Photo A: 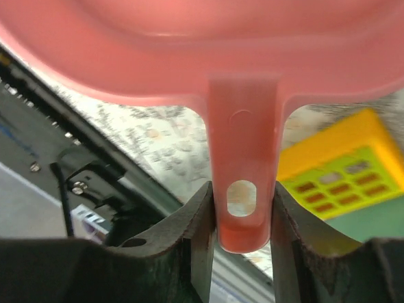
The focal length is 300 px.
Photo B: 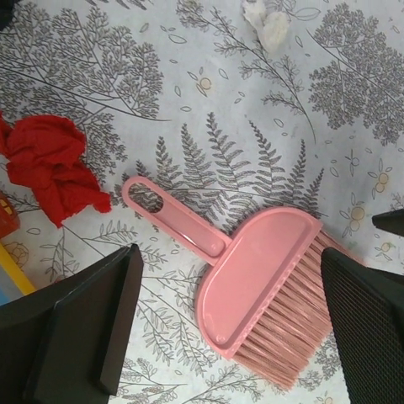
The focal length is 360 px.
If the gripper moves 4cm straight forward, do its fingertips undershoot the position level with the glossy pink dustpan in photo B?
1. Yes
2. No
1. Yes
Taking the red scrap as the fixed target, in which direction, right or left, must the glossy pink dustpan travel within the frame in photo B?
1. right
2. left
2. left
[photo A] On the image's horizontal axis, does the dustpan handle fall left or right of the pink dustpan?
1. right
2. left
1. right
